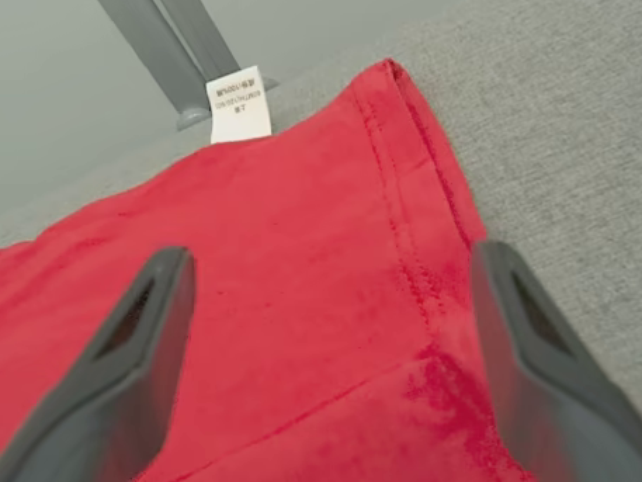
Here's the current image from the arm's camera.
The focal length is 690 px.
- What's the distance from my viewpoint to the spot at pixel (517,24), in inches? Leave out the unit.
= 10.7
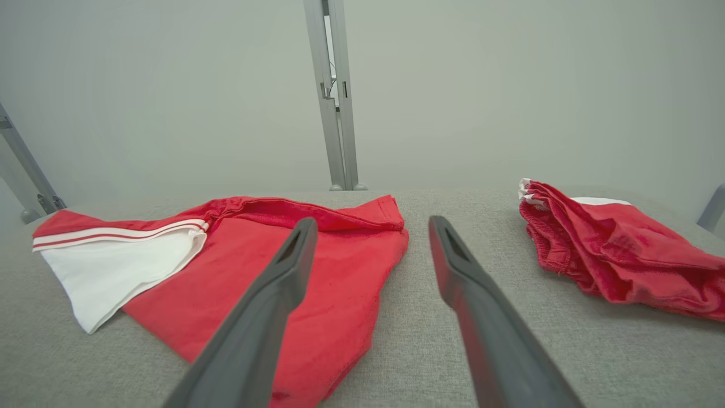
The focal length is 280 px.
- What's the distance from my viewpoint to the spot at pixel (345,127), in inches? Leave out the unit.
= 27.6
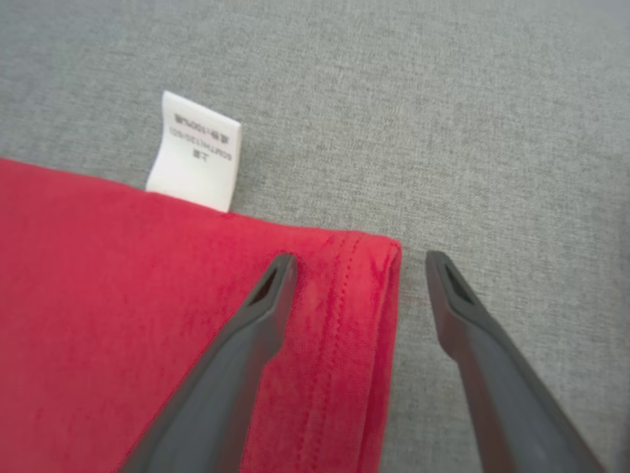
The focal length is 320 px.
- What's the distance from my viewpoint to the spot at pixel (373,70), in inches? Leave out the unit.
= 5.3
